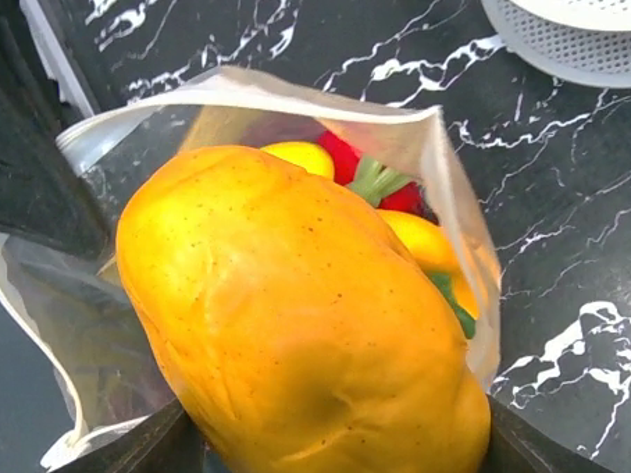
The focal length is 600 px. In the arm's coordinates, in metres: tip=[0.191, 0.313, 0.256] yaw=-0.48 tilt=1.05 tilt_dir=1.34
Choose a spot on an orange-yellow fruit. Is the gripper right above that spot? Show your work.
Orange-yellow fruit: at (303, 335)
Spot straight below the gripper: (336, 403)
Gap right in the picture ≈ 0.014 m (measured parallel to the ground, though from here the point appears left of the landing spot)
Gap up in the picture ≈ 0.012 m
Picture right, in the arm's axes = (cos(yaw), sin(yaw)) = (cos(-0.48), sin(-0.48)) = (0.887, -0.462)
Picture up, in the arm's axes = (-sin(yaw), cos(yaw)) = (0.462, 0.887)
Move = gap right × picture right + gap up × picture up = 0.014 × (0.887, -0.462) + 0.012 × (0.462, 0.887) = (0.018, 0.004) m
Goal = tip + move = (0.191, 0.313) + (0.018, 0.004) = (0.209, 0.317) m
Length of the move = √(0.018² + 0.004²) = 0.018 m
Lined up (within 0.02 m)? 0.018 < 0.02, so yes
